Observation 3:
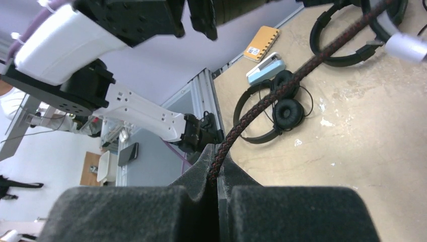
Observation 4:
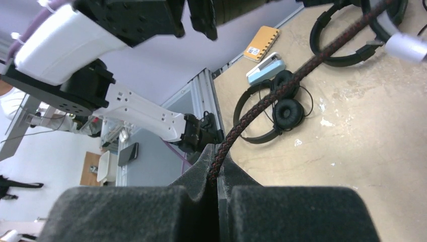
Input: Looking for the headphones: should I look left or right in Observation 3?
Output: right
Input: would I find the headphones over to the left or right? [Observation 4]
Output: right
